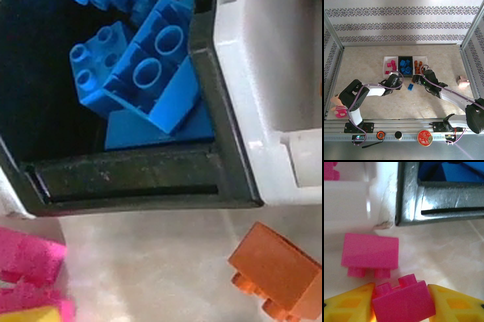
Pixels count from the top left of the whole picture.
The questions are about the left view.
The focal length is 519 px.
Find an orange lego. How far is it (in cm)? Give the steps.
Location: (285, 272)
Opposite edges: (264, 300), (302, 250)
Apparent size = √((302 - 264)² + (300 - 250)²) = 63 px
Real size ≈ 2.2 cm
Distance = focal length · real size / apparent size = 519 · 2.2 / 63 = 18.1 cm
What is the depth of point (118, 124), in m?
0.23
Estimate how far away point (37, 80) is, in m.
0.24
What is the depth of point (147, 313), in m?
0.24
